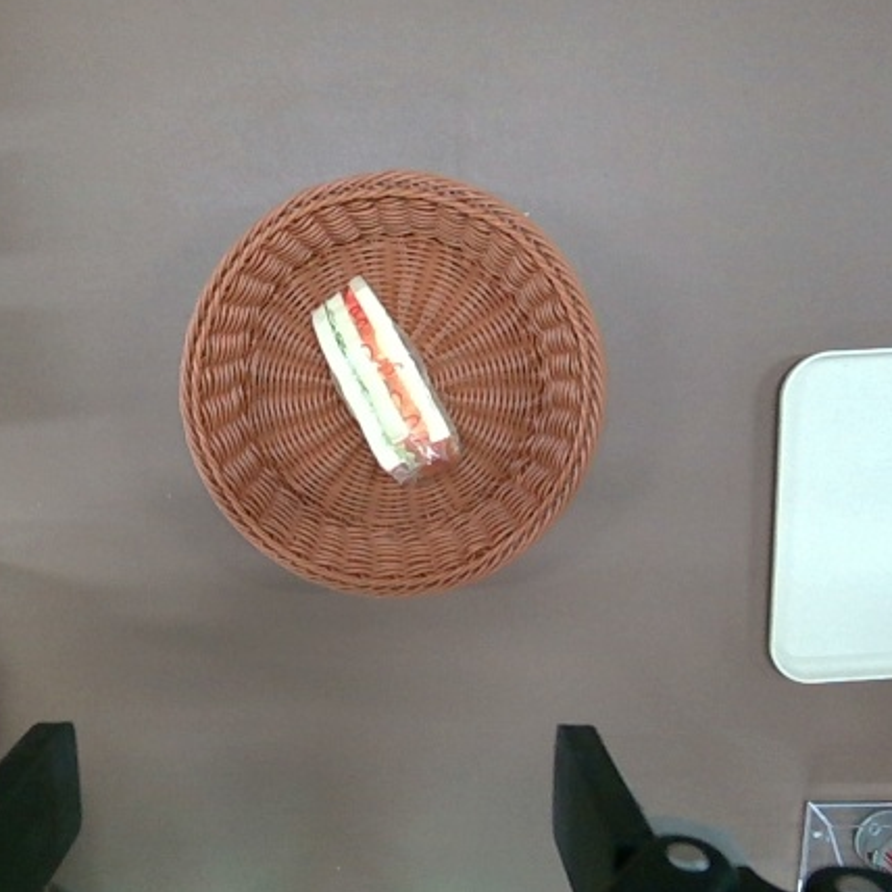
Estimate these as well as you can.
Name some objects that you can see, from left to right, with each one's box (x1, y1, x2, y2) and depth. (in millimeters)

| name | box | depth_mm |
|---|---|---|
| brown wicker basket | [181, 171, 604, 596] | 589 |
| wrapped sandwich | [313, 277, 461, 484] | 515 |

